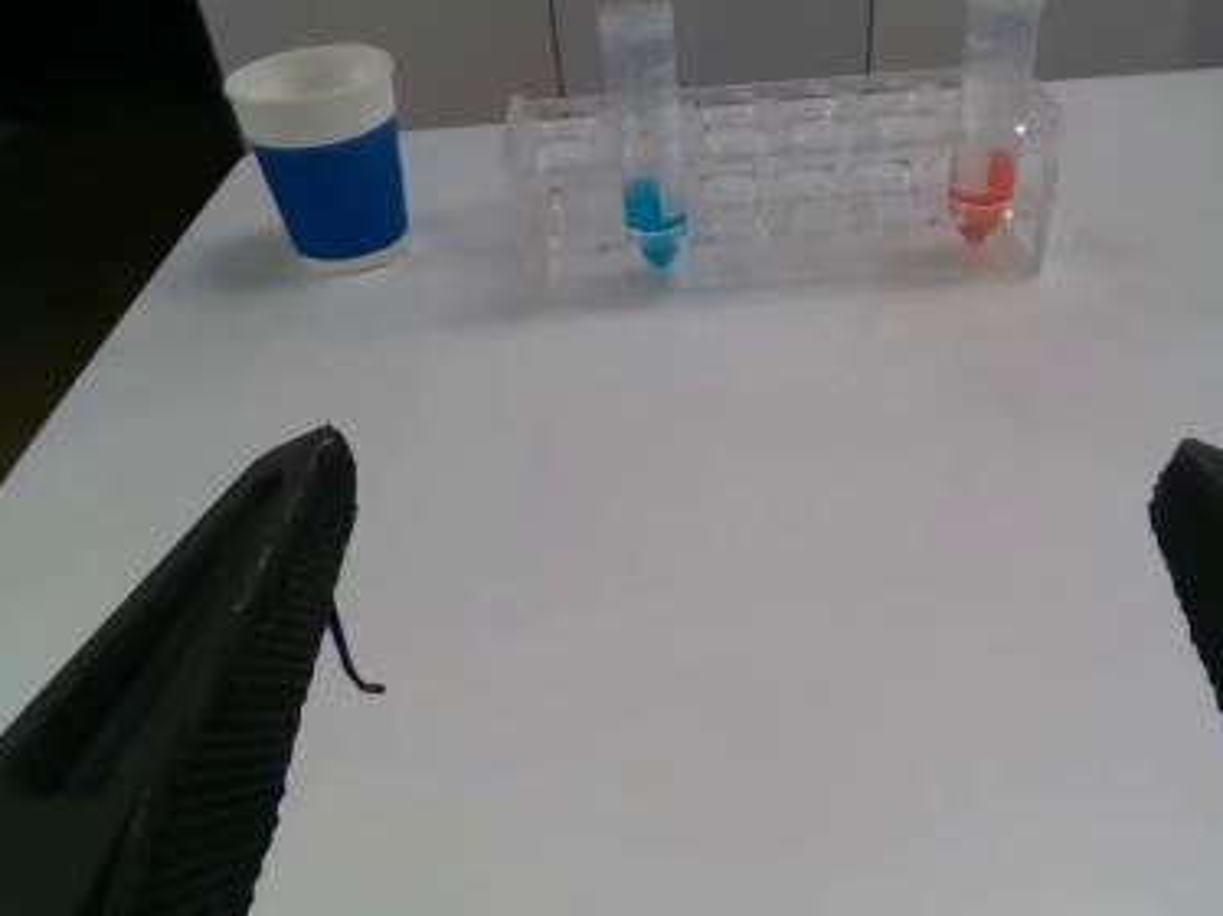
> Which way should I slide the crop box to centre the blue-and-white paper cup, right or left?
Left
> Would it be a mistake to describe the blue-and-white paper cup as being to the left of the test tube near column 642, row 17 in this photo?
No
